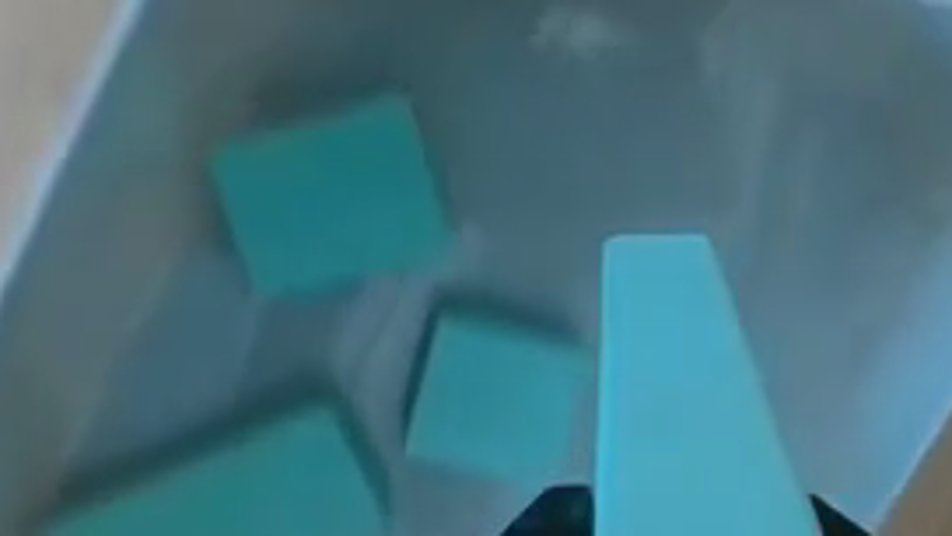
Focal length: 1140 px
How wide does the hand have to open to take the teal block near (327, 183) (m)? 0.037 m
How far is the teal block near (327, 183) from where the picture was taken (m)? 0.204 m
